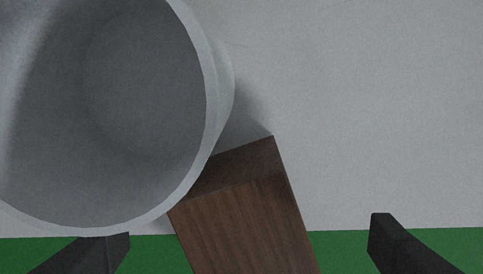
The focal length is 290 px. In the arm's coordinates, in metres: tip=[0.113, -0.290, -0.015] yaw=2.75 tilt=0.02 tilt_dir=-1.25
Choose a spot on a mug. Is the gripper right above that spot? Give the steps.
Mug: at (106, 110)
Going straight down, the gripper lands at: (248, 194)
Offset right in the image ≈ -0.075 m
Offset up in the image ≈ 0.048 m
Image right, in the arm's axes = (cos(yaw), sin(yaw)) = (cos(2.75), sin(2.75)) = (-0.924, 0.382)
Image up, in the arm's axes = (-sin(yaw), cos(yaw)) = (-0.382, -0.924)
Move = offset right · image right + offset up · image up = -0.075 · (-0.924, 0.382) + 0.048 · (-0.382, -0.924) = (0.051, -0.073) m
New position = tip + move = (0.113, -0.290) + (0.051, -0.073) = (0.164, -0.363) m
Distance to move = √(0.051² + (-0.073)²) = 0.089 m
Lined up (within 0.02 m)? 0.089 ≥ 0.02, so no
